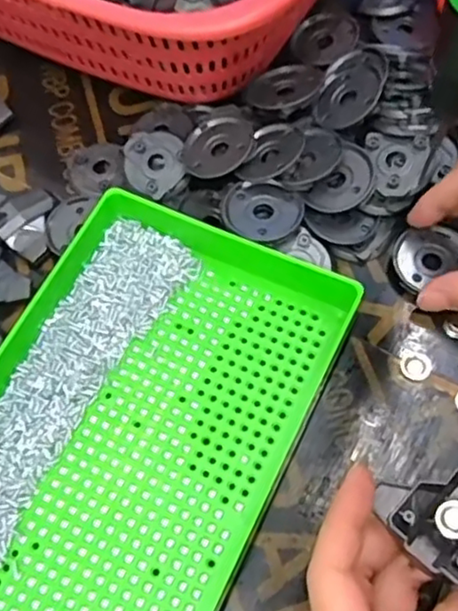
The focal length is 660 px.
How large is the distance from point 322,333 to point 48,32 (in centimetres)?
24.2

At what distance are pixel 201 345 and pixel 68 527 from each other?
11.0 centimetres

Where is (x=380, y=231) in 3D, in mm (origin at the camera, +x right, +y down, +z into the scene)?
(86, -40, 371)

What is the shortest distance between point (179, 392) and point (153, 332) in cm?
3.6

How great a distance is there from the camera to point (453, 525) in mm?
252

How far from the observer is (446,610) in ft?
0.86

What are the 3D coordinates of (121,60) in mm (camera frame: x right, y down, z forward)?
(-62, -142, 398)

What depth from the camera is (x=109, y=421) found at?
1.082 ft

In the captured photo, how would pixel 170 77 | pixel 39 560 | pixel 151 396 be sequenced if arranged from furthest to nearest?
1. pixel 170 77
2. pixel 151 396
3. pixel 39 560

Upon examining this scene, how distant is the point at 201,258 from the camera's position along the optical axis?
36.7 centimetres

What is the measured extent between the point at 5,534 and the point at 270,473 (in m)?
0.13

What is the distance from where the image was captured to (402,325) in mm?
355

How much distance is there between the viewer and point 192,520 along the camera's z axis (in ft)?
1.00

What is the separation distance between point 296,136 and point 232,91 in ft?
0.20

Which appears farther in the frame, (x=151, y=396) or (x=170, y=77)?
(x=170, y=77)

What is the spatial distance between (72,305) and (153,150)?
0.361 feet

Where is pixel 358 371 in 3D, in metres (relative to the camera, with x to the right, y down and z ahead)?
(0.068, 0.036, 0.345)

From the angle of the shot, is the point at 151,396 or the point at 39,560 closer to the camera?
the point at 39,560

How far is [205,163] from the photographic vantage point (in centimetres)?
38.0

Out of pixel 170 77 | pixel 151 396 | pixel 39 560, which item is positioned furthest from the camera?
pixel 170 77

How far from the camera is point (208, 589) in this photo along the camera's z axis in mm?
292

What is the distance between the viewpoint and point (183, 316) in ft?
1.16
